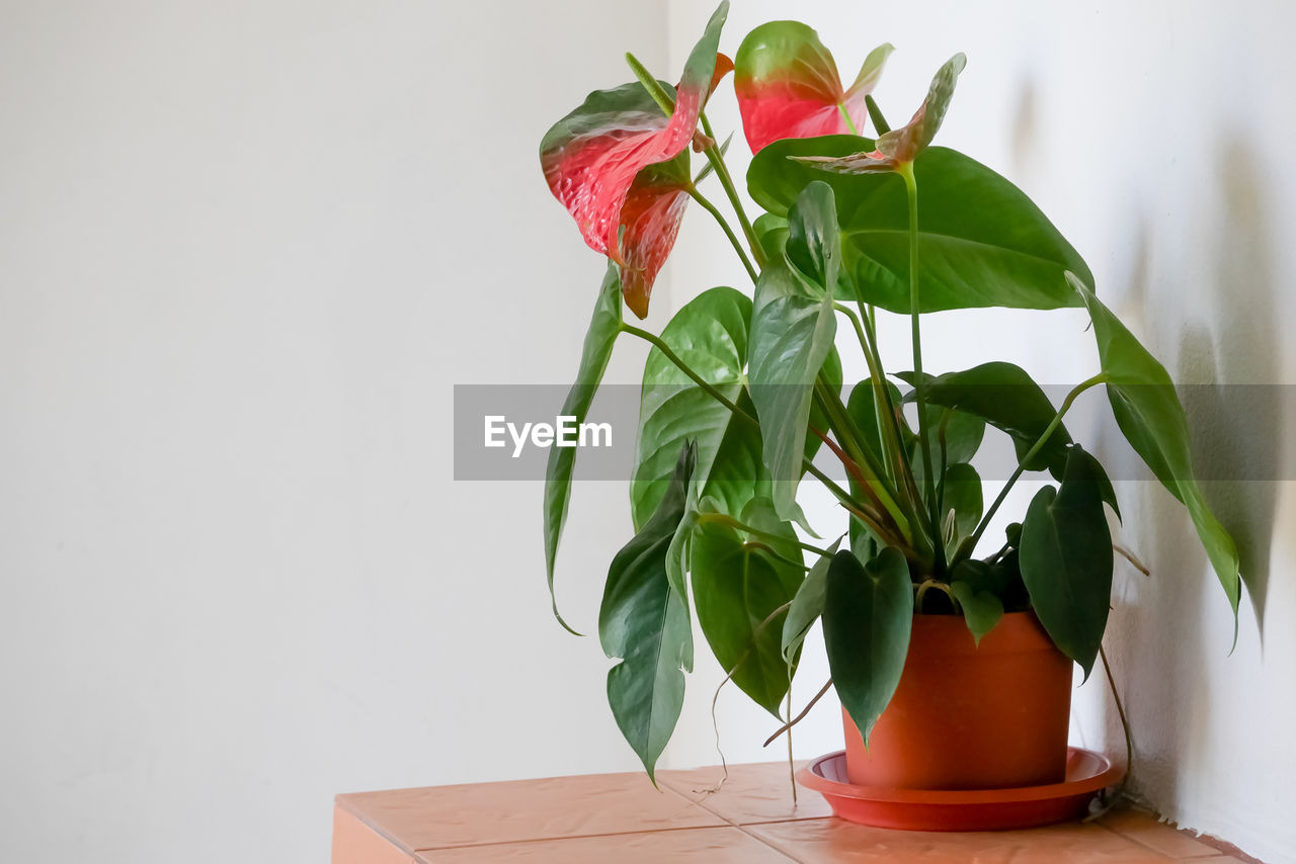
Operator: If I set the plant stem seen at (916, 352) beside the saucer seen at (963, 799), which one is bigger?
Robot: plant stem
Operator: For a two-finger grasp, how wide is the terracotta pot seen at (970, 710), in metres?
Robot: 0.129
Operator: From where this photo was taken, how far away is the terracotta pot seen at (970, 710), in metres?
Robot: 0.932
